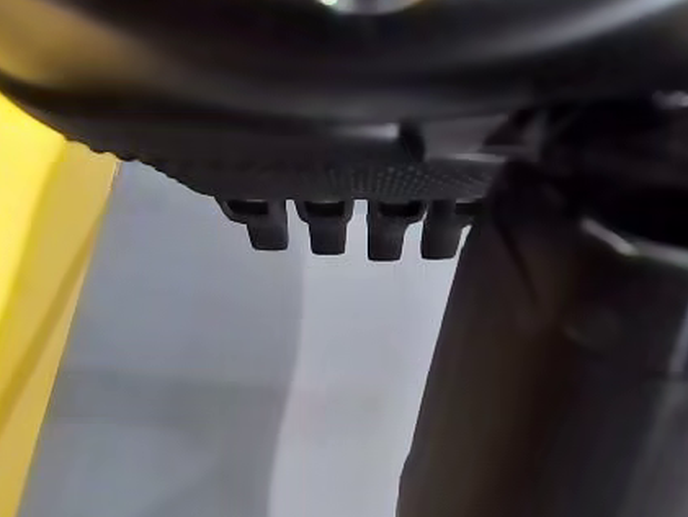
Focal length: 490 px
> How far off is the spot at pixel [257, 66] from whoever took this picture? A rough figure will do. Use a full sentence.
The spot at pixel [257, 66] has a depth from the camera of 2 inches.
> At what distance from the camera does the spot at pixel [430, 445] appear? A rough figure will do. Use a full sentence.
Looking through the camera, the spot at pixel [430, 445] is about 3 inches away.
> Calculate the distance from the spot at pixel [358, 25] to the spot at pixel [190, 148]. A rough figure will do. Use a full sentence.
From the spot at pixel [358, 25] to the spot at pixel [190, 148] it is 1 inch.
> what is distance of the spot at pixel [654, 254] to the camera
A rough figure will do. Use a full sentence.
Measured from the camera, the spot at pixel [654, 254] is 2 inches away.
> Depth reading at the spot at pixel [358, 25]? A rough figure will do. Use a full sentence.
The spot at pixel [358, 25] is at a depth of 2 inches.
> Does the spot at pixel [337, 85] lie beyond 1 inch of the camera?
Yes
